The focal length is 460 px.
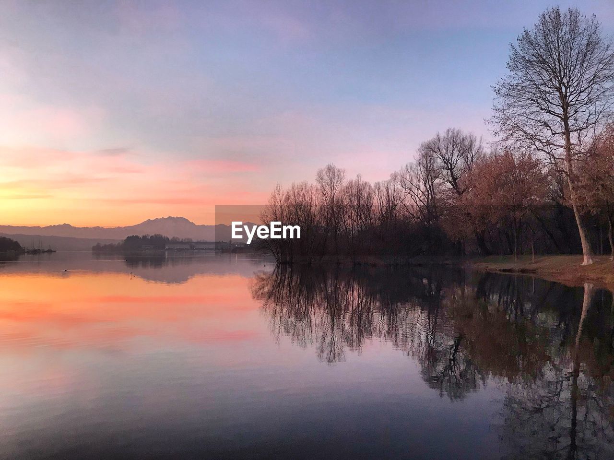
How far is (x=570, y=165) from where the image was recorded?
2733cm

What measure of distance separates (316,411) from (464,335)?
610 centimetres

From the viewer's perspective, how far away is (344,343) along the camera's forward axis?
34.0 ft

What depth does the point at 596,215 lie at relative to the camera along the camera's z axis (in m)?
41.3

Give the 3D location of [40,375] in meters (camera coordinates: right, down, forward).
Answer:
(-4.46, 2.43, 7.71)

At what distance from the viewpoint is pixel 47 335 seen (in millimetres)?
11523

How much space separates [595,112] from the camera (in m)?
26.8

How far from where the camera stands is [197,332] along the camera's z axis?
38.2ft

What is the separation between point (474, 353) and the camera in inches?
353

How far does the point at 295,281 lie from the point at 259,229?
3399cm

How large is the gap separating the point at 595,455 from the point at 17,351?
33.6 feet

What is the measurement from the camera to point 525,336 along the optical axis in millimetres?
10586

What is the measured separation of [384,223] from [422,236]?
6.67 meters

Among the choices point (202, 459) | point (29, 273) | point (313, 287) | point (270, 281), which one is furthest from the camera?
point (29, 273)

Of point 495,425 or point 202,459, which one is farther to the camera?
point 495,425

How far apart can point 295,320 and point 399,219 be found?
54189 mm

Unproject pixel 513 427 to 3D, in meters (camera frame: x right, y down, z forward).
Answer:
(2.40, 2.30, 5.37)

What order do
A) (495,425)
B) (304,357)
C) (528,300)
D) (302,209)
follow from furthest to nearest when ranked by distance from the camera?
(302,209) → (528,300) → (304,357) → (495,425)

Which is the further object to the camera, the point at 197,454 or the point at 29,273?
the point at 29,273

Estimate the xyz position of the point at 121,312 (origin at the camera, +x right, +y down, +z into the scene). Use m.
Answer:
(-6.27, 2.77, 15.58)

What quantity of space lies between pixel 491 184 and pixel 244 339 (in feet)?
117

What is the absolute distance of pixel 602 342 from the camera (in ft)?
32.5

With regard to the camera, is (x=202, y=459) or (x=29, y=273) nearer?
(x=202, y=459)
